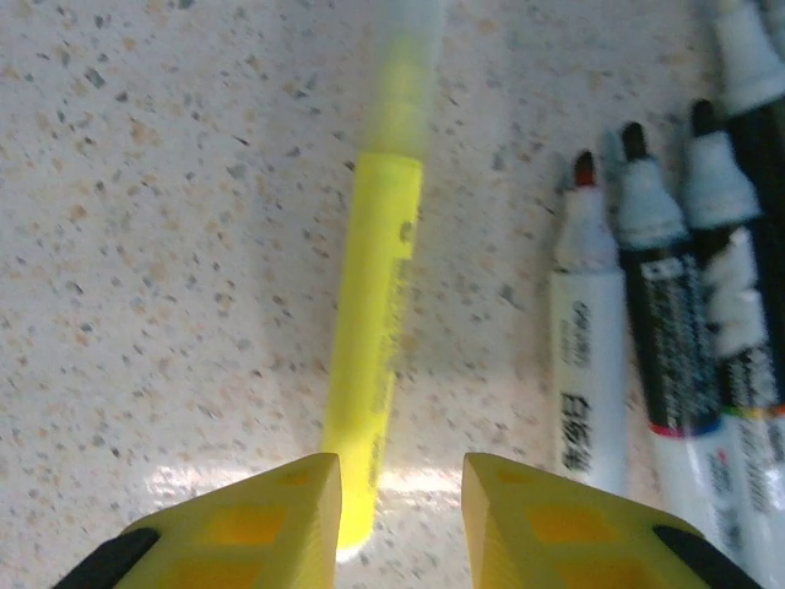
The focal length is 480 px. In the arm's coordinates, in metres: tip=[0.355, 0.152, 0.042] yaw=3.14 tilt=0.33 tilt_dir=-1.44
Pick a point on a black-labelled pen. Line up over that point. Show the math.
Black-labelled pen: pixel (669, 339)
Where the gripper would land: (406, 416)
Error right in the picture ~ 0.057 m
Error up in the picture ~ 0.024 m
Picture right, in the arm's axes = (cos(yaw), sin(yaw)) = (cos(3.14), sin(3.14)) = (-1.000, 0.002)
Picture up, in the arm's axes = (-sin(yaw), cos(yaw)) = (-0.002, -1.000)
Move = error right * picture right + error up * picture up = 0.057 * (-1.000, 0.002) + 0.024 * (-0.002, -1.000) = (-0.057, -0.024) m
Target = tip + move = (0.355, 0.152) + (-0.057, -0.024) = (0.298, 0.128) m
Length of the move = sqrt((-0.057)**2 + (-0.024)**2) = 0.062 m
Lined up before moving (within 0.02 m)? 0.062 >= 0.02, so no
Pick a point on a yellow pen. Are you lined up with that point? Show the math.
Yellow pen: pixel (374, 405)
Where the gripper would land: (406, 416)
Error right in the picture ~ -0.007 m
Error up in the picture ~ 0.007 m
Picture right, in the arm's axes = (cos(yaw), sin(yaw)) = (cos(3.14), sin(3.14)) = (-1.000, 0.002)
Picture up, in the arm's axes = (-sin(yaw), cos(yaw)) = (-0.002, -1.000)
Move = error right * picture right + error up * picture up = -0.007 * (-1.000, 0.002) + 0.007 * (-0.002, -1.000) = (0.007, -0.007) m
Target = tip + move = (0.355, 0.152) + (0.007, -0.007) = (0.362, 0.145) m
Length of the move = sqrt(0.007**2 + (-0.007)**2) = 0.010 m
Lined up (within 0.02 m)? 0.010 < 0.02, so yes
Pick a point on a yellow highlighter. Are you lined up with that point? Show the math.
Yellow highlighter: pixel (374, 356)
Where the gripper would land: (406, 416)
Error right in the picture ~ -0.007 m
Error up in the picture ~ 0.020 m
Picture right, in the arm's axes = (cos(yaw), sin(yaw)) = (cos(3.14), sin(3.14)) = (-1.000, 0.002)
Picture up, in the arm's axes = (-sin(yaw), cos(yaw)) = (-0.002, -1.000)
Move = error right * picture right + error up * picture up = -0.007 * (-1.000, 0.002) + 0.020 * (-0.002, -1.000) = (0.007, -0.020) m
Target = tip + move = (0.355, 0.152) + (0.007, -0.020) = (0.362, 0.132) m
Length of the move = sqrt(0.007**2 + (-0.020)**2) = 0.021 m
Lined up (within 0.02 m)? 0.021 >= 0.02, so no
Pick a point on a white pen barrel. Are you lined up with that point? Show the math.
White pen barrel: pixel (577, 423)
Where the gripper would land: (406, 416)
Error right in the picture ~ 0.039 m
Error up in the picture ~ 0.004 m
Picture right, in the arm's axes = (cos(yaw), sin(yaw)) = (cos(3.14), sin(3.14)) = (-1.000, 0.002)
Picture up, in the arm's axes = (-sin(yaw), cos(yaw)) = (-0.002, -1.000)
Move = error right * picture right + error up * picture up = 0.039 * (-1.000, 0.002) + 0.004 * (-0.002, -1.000) = (-0.039, -0.004) m
Target = tip + move = (0.355, 0.152) + (-0.039, -0.004) = (0.316, 0.148) m
Length of the move = sqrt((-0.039)**2 + (-0.004)**2) = 0.039 m
Lined up (within 0.02 m)? 0.039 >= 0.02, so no
